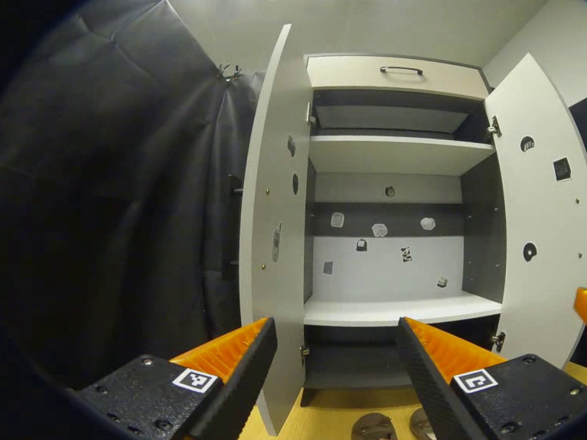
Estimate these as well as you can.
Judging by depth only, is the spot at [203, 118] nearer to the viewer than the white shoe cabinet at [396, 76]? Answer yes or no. No
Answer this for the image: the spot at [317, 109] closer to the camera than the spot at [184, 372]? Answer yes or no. No
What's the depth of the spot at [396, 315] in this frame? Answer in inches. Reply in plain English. The z-distance from the camera to the spot at [396, 315] is 18.9 inches.
